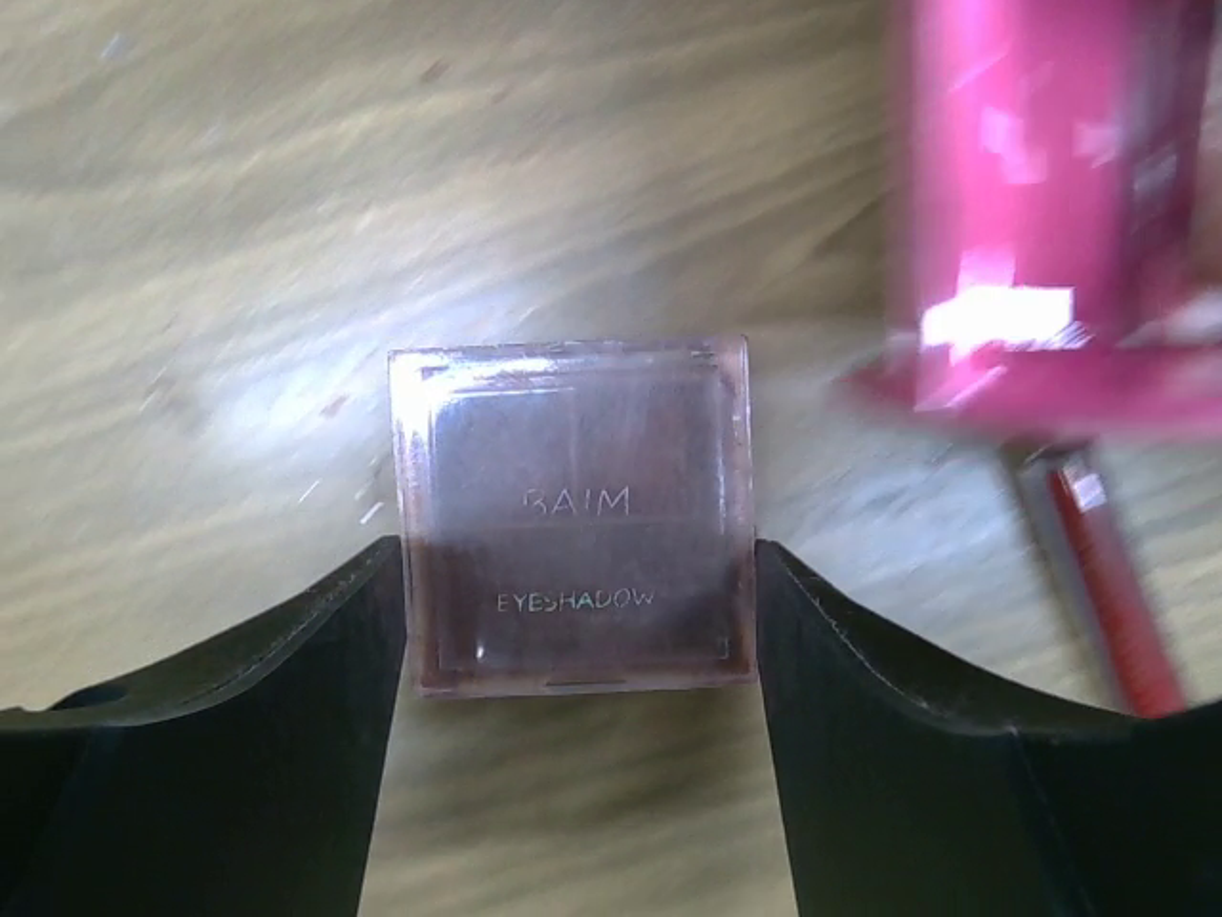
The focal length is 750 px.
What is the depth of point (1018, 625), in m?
0.156
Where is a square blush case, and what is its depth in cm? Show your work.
Pixel: (575, 476)
Edges: (403, 526), (752, 508)
Apparent span = sqrt((752 - 403)**2 + (526 - 508)**2) = 349 px
Real span ~ 6.6 cm
Depth = focal length * real span / apparent span = 750 * 6.6 / 349 = 14.2 cm
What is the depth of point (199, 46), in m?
0.145
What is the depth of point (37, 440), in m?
0.151
